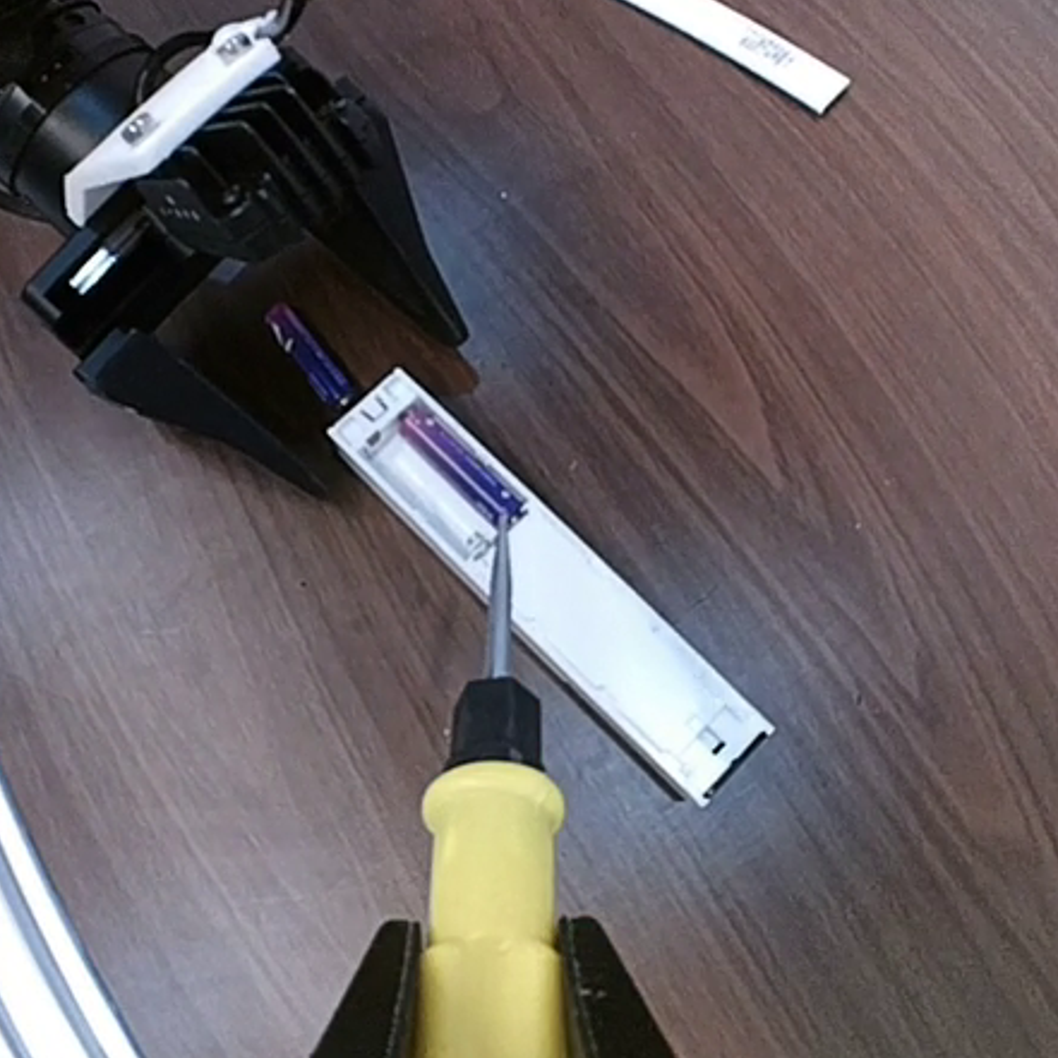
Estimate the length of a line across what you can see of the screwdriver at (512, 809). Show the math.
Real size ≈ 1.8 cm
Endpoints: (423, 809), (562, 809)
Apparent size = 562 − 423 = 139 px
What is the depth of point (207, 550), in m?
0.25
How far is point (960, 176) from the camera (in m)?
0.28
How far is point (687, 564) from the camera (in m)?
0.24
